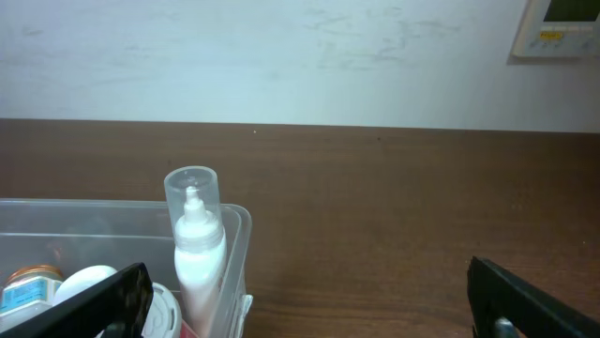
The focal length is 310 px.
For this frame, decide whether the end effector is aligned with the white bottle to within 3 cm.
No.
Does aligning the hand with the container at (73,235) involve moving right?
No.
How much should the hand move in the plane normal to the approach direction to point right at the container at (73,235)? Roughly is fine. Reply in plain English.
The alignment correction needed for the container at (73,235) in gripper coordinates is 19 cm to the left and 8 cm down.
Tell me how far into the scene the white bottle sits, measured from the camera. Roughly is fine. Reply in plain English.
Relative to the camera, the white bottle sits at a depth of 18 cm.
